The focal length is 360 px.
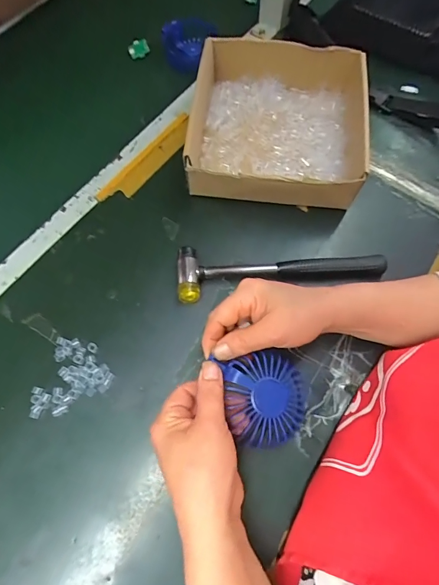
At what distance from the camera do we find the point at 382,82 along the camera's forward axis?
51.6 centimetres

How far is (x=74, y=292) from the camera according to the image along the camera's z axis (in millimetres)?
408

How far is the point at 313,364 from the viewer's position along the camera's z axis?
15.33 inches

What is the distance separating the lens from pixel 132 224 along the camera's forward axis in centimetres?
44.1

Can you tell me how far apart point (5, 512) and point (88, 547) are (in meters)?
0.085

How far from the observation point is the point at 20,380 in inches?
14.74

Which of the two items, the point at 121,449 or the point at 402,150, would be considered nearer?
the point at 121,449

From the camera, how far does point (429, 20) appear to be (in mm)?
526

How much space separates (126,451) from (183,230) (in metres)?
0.252

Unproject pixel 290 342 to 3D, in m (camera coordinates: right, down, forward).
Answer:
(0.064, 0.045, 0.327)

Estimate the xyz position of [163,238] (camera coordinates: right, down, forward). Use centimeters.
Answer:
(-6.7, -6.5, 43.9)

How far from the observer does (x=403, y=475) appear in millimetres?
251

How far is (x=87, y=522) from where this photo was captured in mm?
334

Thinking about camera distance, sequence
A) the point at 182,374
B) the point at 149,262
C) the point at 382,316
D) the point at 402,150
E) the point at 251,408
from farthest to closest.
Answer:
the point at 402,150 > the point at 149,262 > the point at 182,374 > the point at 382,316 > the point at 251,408

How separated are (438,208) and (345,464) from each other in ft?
1.140

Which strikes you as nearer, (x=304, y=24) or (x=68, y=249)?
(x=68, y=249)

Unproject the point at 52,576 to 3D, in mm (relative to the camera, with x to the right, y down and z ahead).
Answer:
(-146, 248, 318)

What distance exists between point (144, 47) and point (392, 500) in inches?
24.70

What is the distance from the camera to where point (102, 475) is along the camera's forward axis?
350mm

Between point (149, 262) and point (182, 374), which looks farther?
point (149, 262)

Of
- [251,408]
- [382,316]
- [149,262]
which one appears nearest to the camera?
[251,408]

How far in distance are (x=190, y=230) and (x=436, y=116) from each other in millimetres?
358

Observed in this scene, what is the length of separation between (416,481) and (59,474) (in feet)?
1.006
